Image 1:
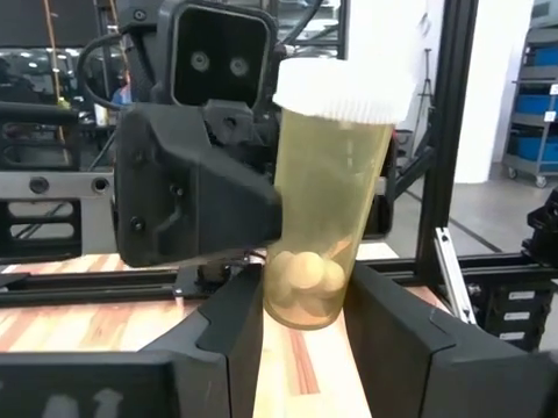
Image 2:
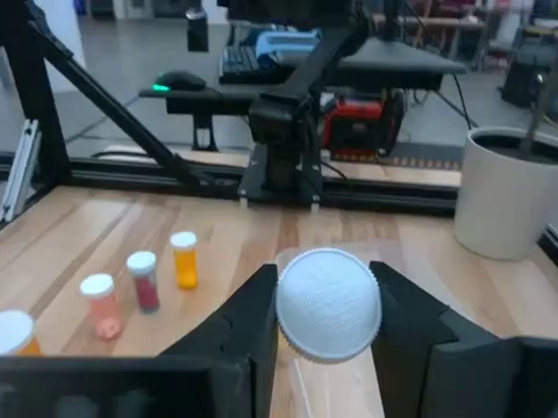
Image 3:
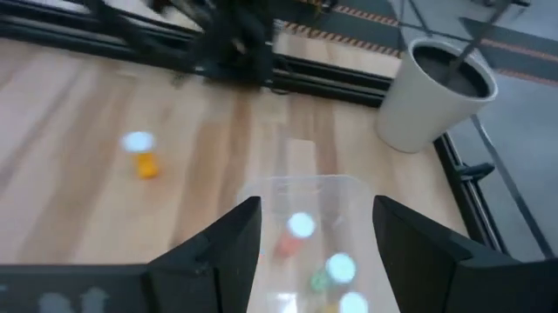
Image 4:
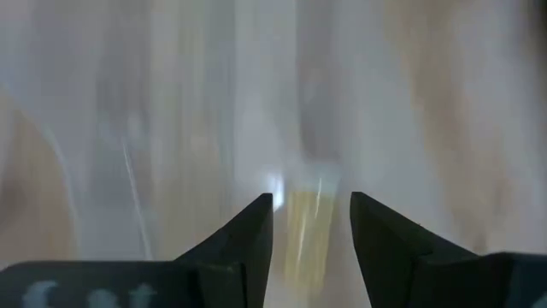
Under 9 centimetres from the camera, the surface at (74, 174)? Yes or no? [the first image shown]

no

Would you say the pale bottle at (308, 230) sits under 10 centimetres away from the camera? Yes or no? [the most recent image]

no

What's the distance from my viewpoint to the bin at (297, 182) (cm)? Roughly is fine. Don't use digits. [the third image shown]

thirty-nine centimetres

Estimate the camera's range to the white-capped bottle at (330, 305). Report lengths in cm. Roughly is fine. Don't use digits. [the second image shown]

eight centimetres

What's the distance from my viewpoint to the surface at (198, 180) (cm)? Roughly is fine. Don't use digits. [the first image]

twelve centimetres

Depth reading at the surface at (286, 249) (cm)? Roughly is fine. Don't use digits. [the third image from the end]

forty-nine centimetres

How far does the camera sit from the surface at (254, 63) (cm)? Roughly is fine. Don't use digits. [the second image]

one hundred five centimetres

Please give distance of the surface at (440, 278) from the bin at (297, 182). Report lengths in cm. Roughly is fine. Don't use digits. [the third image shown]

thirty-three centimetres

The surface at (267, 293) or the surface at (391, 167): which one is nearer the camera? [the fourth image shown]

the surface at (267, 293)

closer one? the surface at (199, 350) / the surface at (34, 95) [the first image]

the surface at (199, 350)

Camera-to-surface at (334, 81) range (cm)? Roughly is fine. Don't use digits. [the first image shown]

seven centimetres

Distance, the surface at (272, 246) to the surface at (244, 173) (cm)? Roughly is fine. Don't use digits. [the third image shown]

ten centimetres

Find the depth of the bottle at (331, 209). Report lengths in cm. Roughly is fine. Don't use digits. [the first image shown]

eight centimetres

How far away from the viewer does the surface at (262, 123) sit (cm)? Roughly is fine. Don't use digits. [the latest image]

eighteen centimetres

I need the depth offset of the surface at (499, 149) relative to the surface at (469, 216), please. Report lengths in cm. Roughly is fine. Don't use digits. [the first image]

one hundred forty-seven centimetres

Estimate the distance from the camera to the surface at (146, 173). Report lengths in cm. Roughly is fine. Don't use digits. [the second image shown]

sixty-two centimetres

